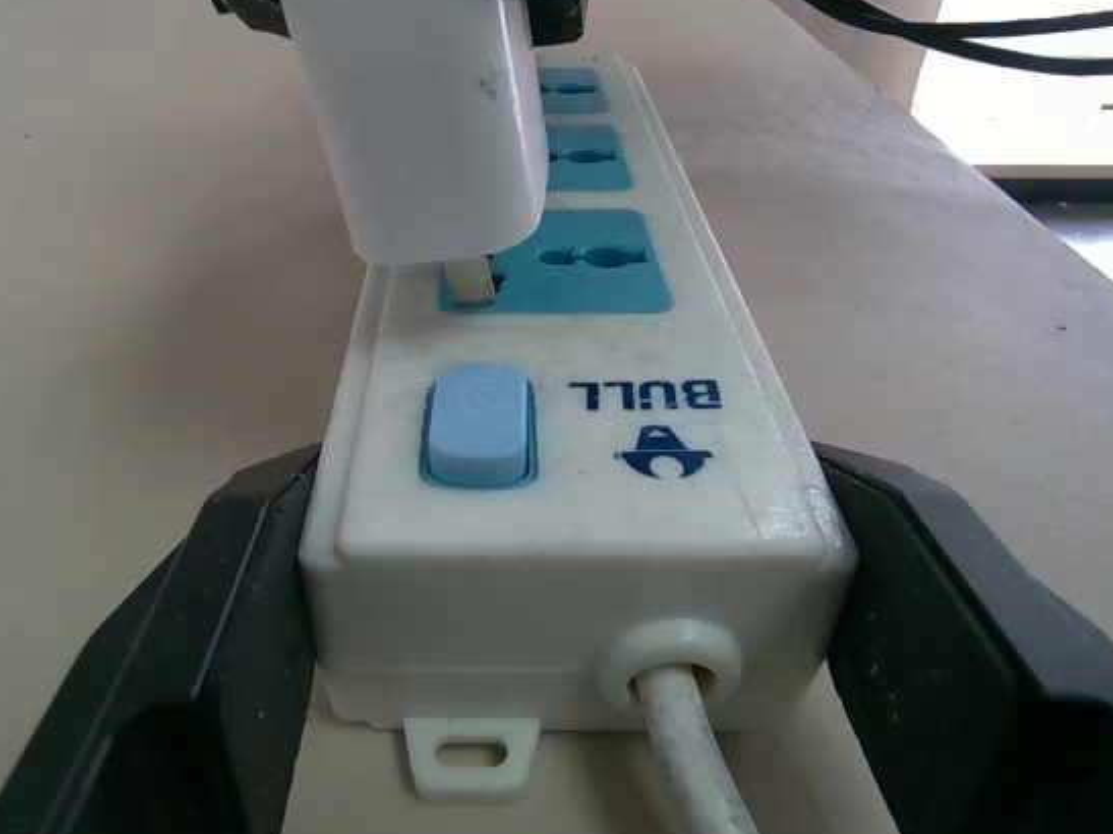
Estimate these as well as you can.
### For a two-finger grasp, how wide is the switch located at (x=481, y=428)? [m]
My estimate is 0.012 metres.

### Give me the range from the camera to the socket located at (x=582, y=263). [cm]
Looks like 12.7 centimetres.

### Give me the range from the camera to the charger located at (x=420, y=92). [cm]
About 8.6 centimetres from the camera.

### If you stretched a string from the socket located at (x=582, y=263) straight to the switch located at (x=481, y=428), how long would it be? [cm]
Roughly 4.7 centimetres in a straight line.

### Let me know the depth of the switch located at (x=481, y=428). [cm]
Roughly 9.1 centimetres from the viewpoint.

